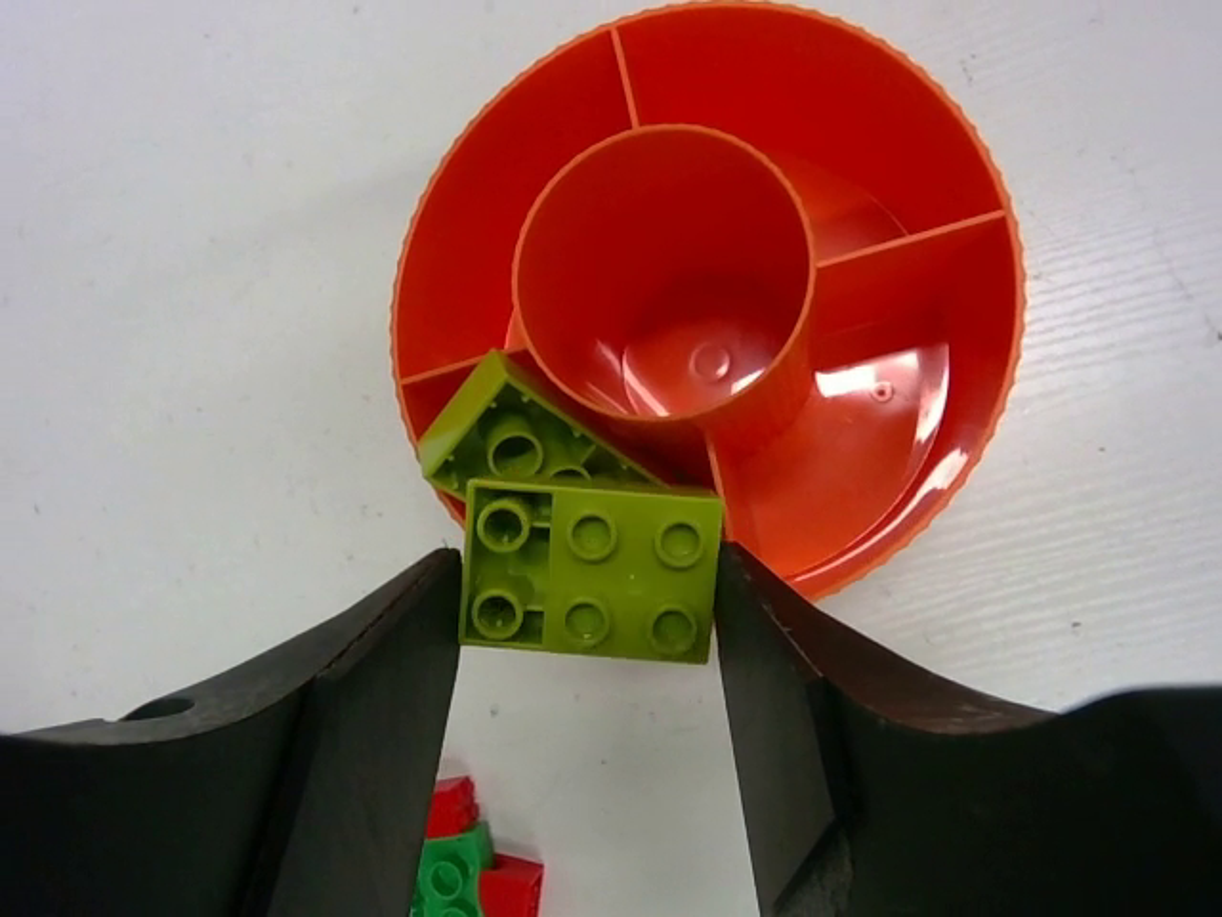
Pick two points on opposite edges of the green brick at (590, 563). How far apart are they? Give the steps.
True size ≈ 3.1 cm
Edges: (584, 652), (596, 485)
Size in the image = sqrt((596 - 584)^2 + (652 - 485)^2) = 167 px
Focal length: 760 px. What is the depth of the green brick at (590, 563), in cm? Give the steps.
Distance = focal length * true size / size in the image = 760 * 3.1 / 167 = 14.1 cm
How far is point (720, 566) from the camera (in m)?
0.135
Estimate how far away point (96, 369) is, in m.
0.335
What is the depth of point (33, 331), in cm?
34.6
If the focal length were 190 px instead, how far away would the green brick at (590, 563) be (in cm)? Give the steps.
Distance = focal length * true size / size in the image = 190 * 3.1 / 167 = 3.5 cm
